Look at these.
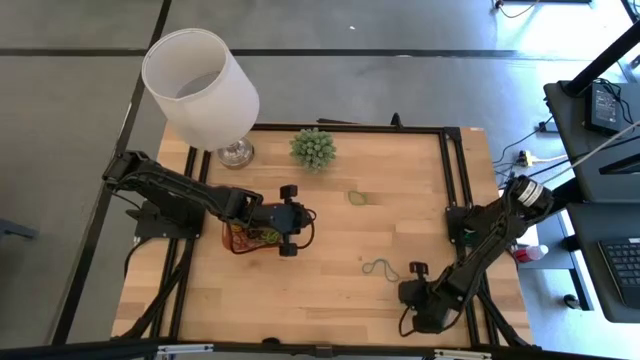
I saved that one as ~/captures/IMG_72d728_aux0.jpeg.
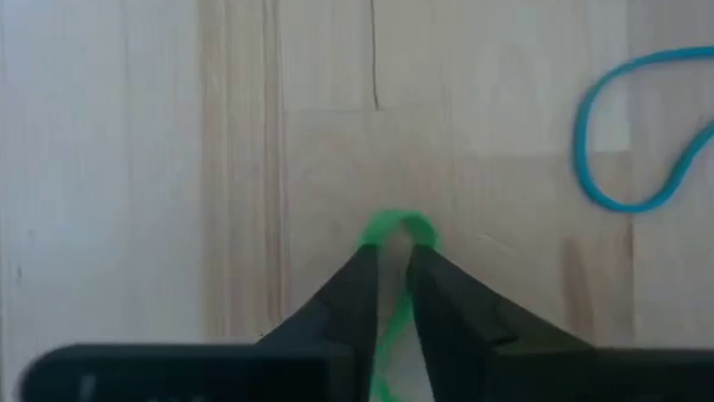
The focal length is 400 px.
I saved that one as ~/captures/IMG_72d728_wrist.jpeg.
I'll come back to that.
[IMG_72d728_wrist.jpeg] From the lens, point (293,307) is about 9.9 centimeters away.
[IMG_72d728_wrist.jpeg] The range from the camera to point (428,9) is 9.6 centimeters.
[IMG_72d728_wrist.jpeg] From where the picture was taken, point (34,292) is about 10.2 centimeters away.
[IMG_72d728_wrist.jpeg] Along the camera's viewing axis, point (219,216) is 9.8 centimeters out.
